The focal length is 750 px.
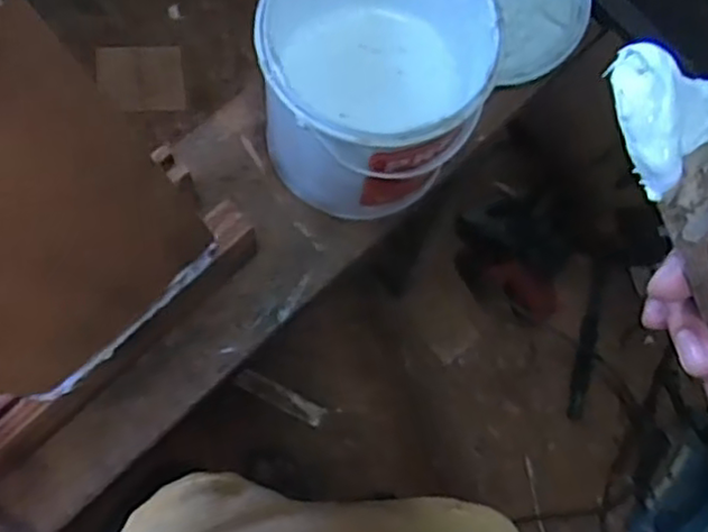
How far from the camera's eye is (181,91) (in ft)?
4.19

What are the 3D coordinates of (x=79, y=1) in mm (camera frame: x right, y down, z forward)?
(-508, -488, 1317)

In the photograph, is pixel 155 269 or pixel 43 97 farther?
pixel 155 269

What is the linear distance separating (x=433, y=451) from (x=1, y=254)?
1.18 m

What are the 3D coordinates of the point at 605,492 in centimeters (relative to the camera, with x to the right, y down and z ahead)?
(43.3, 39.3, 136.7)

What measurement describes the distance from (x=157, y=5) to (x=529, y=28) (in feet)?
2.90

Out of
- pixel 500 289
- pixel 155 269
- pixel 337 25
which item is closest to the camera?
pixel 155 269

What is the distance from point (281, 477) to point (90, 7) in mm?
942

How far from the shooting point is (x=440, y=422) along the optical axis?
1404mm

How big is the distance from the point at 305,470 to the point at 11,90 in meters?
1.24

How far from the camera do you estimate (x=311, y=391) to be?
4.532 ft

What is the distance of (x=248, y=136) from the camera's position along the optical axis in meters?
0.72

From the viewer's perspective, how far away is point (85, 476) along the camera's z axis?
24.89 inches

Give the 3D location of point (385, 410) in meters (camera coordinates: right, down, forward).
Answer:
(0.054, 0.263, 1.388)

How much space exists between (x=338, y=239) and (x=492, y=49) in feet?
0.77

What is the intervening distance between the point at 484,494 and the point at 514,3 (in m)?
0.94

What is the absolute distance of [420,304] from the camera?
1.43m

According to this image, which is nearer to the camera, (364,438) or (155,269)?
(155,269)

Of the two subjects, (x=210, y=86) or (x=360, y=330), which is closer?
(x=210, y=86)

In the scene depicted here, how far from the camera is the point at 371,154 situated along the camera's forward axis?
22.36 inches

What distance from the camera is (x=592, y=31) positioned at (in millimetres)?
804

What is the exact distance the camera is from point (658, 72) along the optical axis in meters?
0.25

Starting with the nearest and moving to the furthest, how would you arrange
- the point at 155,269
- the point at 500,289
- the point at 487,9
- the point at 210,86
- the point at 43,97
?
1. the point at 43,97
2. the point at 155,269
3. the point at 487,9
4. the point at 210,86
5. the point at 500,289
